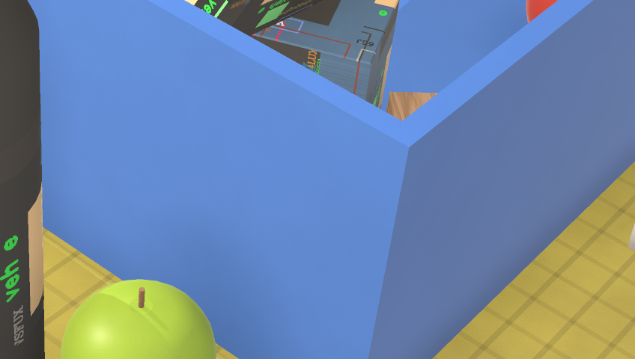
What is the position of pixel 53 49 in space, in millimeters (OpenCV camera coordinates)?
(-119, -59, 672)

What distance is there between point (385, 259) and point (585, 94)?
6.43 inches

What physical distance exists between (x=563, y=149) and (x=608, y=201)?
0.105m

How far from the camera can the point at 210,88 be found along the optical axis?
0.616 meters

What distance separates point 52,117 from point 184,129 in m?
0.090

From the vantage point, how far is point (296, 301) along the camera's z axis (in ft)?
2.131

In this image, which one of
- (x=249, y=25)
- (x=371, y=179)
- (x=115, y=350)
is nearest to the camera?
(x=371, y=179)

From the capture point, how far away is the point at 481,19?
3.046ft

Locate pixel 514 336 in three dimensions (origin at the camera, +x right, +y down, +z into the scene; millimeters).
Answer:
(96, 77, 729)

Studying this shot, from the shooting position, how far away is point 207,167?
2.110 ft

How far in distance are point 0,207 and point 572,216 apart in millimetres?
335

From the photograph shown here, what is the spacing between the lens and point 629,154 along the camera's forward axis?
82.6 cm

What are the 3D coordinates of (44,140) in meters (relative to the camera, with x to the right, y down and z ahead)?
(-0.130, -0.019, 0.712)

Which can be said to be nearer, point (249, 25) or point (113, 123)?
point (113, 123)

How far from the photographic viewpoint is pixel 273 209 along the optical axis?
629 mm

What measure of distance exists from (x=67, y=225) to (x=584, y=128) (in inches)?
10.19

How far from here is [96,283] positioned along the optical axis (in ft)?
2.379

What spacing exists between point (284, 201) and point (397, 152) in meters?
0.074

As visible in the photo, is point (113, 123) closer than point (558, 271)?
Yes

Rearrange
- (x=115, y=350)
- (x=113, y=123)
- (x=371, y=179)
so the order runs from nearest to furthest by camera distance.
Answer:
1. (x=371, y=179)
2. (x=115, y=350)
3. (x=113, y=123)

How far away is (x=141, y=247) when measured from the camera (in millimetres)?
704

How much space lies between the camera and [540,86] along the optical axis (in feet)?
2.127

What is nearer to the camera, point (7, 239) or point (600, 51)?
point (7, 239)
